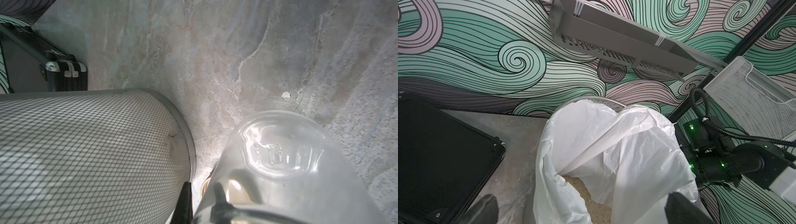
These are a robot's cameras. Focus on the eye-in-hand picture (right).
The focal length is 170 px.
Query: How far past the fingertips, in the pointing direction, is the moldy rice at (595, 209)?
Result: approximately 21.8 centimetres
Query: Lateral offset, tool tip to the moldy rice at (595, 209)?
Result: right by 3.4 centimetres
